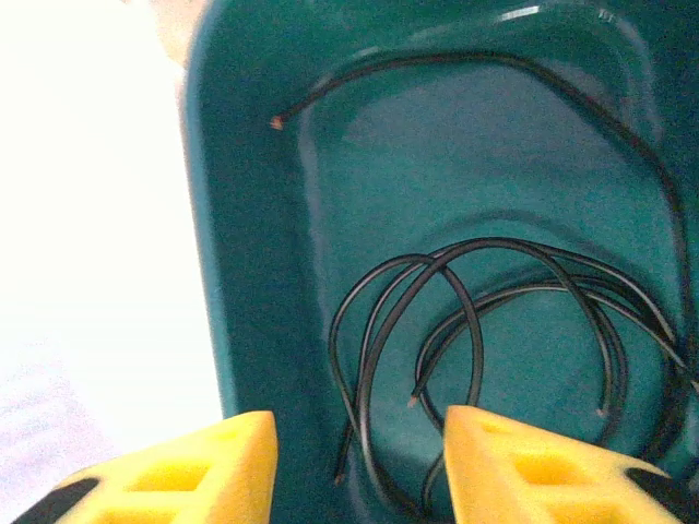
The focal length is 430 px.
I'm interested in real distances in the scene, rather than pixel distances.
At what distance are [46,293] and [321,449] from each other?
178 mm

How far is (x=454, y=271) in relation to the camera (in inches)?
6.79

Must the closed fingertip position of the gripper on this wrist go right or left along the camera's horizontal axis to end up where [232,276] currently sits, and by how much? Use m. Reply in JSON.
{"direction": "left", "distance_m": 0.041}

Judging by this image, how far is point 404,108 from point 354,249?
2.44 inches

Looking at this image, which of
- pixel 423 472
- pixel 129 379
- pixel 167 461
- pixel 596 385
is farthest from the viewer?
pixel 129 379

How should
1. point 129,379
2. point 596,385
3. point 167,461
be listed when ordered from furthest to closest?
1. point 129,379
2. point 596,385
3. point 167,461

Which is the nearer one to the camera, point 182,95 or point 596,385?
point 182,95

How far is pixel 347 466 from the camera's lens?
0.186m

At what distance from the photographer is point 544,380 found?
0.540ft

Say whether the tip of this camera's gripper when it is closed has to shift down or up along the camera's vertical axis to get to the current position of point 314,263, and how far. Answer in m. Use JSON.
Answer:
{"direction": "up", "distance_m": 0.036}

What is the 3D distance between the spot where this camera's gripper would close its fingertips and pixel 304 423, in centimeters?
8.1

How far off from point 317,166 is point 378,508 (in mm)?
152

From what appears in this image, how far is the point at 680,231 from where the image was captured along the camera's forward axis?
14.5 centimetres

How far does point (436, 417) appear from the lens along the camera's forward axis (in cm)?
17.6

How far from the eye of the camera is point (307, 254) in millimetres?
183

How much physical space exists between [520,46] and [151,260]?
0.632 ft

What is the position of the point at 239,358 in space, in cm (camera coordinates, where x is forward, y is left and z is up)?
(13.7, 3.6, -3.1)

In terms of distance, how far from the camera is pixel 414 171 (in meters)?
0.176

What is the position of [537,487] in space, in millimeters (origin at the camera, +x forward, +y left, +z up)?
(60, -26, -32)

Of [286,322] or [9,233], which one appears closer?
[286,322]

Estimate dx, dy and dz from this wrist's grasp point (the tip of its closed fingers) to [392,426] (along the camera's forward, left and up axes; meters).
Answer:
(0.089, -0.015, -0.034)

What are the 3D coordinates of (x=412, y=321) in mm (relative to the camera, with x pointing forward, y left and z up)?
(178, -25, -25)

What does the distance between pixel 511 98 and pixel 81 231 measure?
0.223 metres

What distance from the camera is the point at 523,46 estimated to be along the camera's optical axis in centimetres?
15.9

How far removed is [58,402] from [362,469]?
0.174 metres

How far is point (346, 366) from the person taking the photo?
7.32 inches

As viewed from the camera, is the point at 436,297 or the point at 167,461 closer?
the point at 167,461
